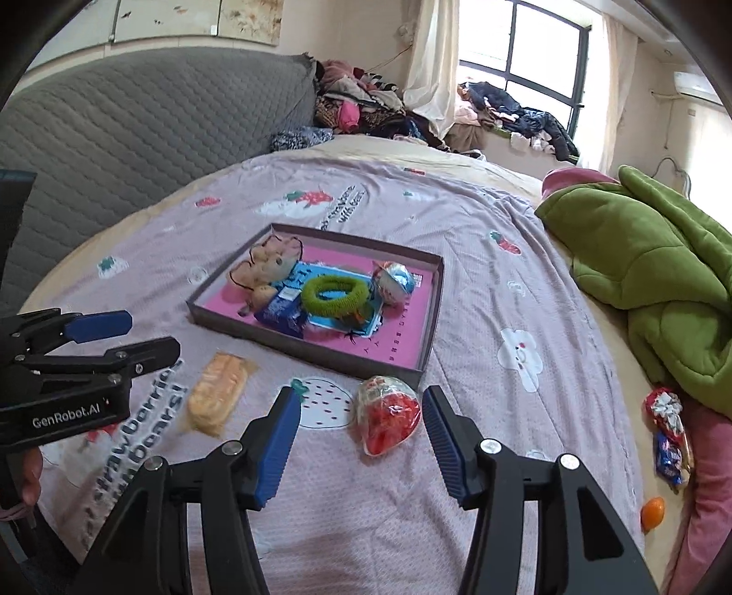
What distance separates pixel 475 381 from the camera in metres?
0.287

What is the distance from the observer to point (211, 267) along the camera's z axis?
39.7cm

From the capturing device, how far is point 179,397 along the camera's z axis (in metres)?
0.239

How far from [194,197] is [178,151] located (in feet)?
1.024

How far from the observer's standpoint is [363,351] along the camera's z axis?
308mm

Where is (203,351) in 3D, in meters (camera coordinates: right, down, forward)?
(-0.185, 0.037, 0.286)

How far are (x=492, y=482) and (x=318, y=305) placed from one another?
25.1 cm

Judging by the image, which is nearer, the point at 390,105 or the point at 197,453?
the point at 197,453

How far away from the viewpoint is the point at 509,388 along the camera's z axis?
0.275 m

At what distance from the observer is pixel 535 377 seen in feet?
0.941

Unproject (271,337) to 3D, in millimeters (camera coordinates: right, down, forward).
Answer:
(-98, 19, 290)

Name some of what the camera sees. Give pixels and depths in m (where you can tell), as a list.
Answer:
- grey quilted headboard (137, 137)
- small orange fruit (652, 513)
- egg toy (389, 421): 0.206 m
- green blanket (664, 284)
- tray (320, 353): 0.279 m

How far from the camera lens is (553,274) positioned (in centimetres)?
43.0

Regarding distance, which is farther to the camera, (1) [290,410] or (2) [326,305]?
(2) [326,305]

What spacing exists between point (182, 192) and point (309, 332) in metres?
0.711

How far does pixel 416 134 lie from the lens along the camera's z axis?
1704mm

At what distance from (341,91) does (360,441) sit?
6.620ft
